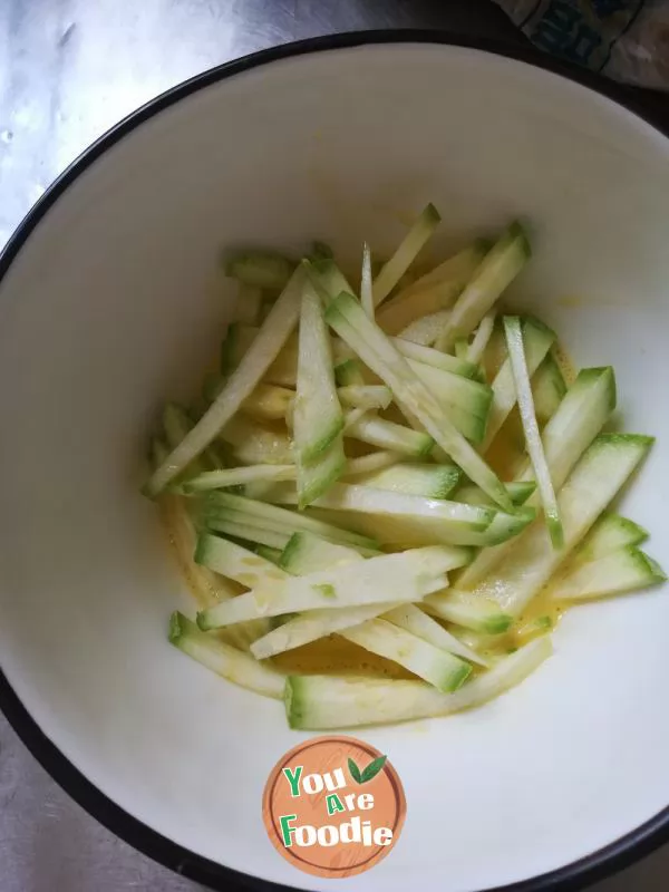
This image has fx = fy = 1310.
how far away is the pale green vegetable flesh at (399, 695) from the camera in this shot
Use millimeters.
297 mm
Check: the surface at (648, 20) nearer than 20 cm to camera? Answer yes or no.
No
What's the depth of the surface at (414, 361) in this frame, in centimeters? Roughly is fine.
31 cm
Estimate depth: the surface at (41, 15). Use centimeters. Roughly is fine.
38 cm
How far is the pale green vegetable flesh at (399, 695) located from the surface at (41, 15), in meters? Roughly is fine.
0.22 m
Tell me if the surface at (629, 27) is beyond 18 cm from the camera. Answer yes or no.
Yes
